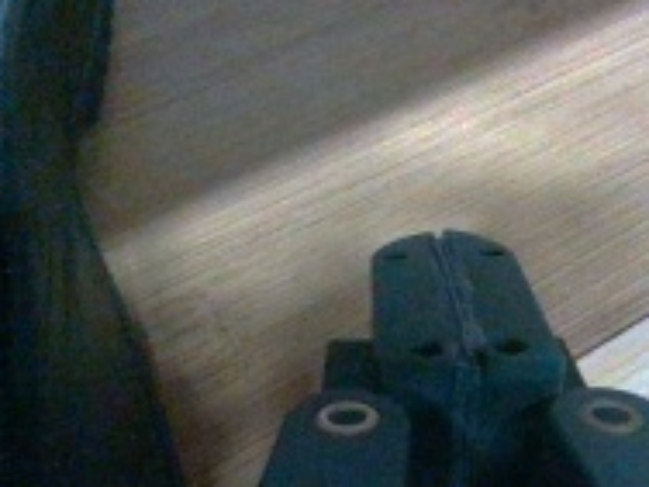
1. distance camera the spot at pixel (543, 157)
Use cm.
13.4 cm from the camera.
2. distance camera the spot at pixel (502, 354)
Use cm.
7.4 cm from the camera.
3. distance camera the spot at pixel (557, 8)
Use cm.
15.7 cm from the camera.
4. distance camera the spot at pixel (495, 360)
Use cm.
7.3 cm from the camera.
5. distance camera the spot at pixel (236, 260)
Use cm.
12.6 cm from the camera.
